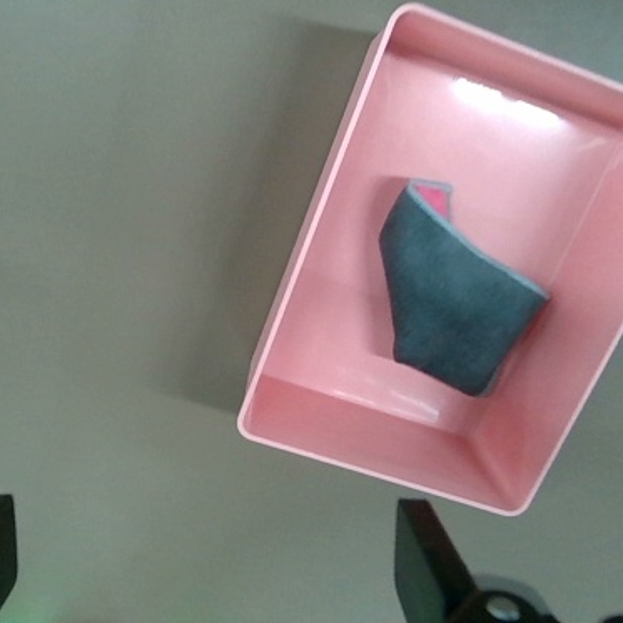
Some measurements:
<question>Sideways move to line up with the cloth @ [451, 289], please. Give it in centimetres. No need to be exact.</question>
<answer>18cm right.</answer>
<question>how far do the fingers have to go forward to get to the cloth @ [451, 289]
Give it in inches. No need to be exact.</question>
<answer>15in.</answer>
